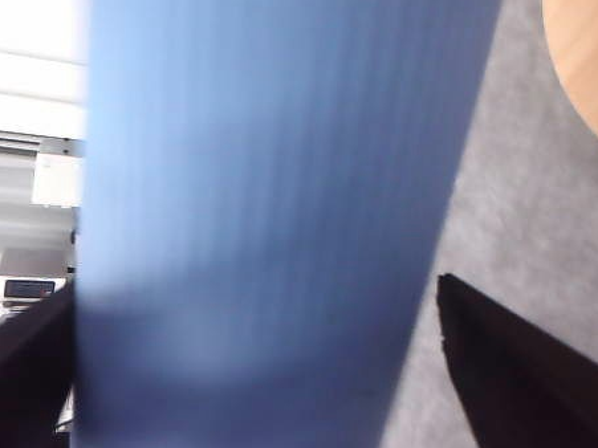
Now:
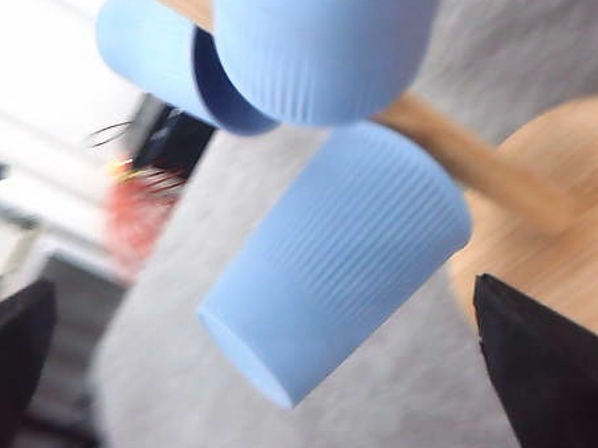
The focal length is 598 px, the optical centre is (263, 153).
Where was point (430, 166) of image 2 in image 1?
out of view
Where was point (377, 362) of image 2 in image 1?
[471, 239]
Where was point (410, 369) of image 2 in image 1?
[528, 243]
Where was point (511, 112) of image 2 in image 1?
out of view
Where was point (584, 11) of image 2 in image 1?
out of view
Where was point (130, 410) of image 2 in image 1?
hidden
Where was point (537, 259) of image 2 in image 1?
out of view
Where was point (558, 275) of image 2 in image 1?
out of view
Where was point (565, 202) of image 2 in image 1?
out of view
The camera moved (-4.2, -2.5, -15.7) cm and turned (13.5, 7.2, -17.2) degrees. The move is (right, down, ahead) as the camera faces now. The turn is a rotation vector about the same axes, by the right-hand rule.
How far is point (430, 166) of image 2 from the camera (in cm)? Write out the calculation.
In image 1: out of view, so can't triangulate
Depth by eye ≈ 25.8 cm
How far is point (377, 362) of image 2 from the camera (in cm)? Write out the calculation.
In image 1: (471, 239)
Lens distortion: small
With the camera's turn undone = (471, 239) rotated by (-13.5, -7.2, 17.2) degrees = (346, 434)
Shift in y = 434 - 362 = 72 px
Pixels from centre = 434 - 153 = 281 px
Depth = (focal length * move down - pixels from centre * move ahead) / shift = (598 * (-2.5) - 281 * (-15.7)) / 72 = (-1495 - (-4411.7)) / 72 = 2916.7 / 72 = 40.5 cm
